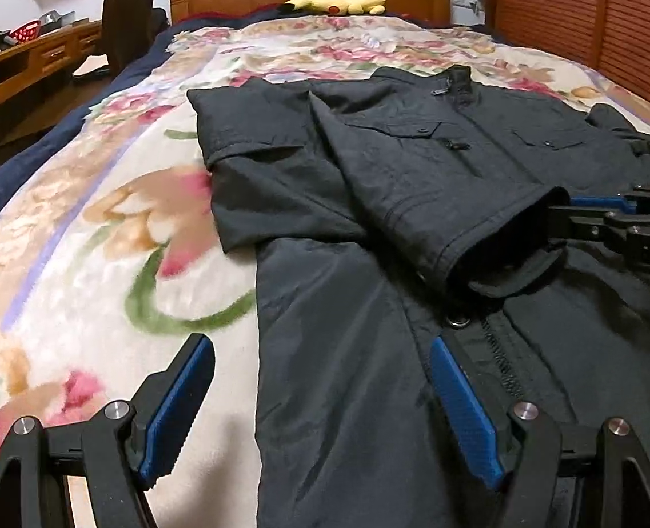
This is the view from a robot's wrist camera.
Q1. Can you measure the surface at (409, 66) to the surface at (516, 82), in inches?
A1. I'd say 9.2 in.

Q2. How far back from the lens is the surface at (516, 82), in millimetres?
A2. 588 mm or so.

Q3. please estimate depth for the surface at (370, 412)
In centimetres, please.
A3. 13.0 cm, roughly.

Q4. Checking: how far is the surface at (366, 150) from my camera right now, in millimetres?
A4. About 219 mm.

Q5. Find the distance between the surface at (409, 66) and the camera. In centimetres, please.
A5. It's roughly 64.1 cm from the lens.

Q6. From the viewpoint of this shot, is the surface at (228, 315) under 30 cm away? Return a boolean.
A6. True

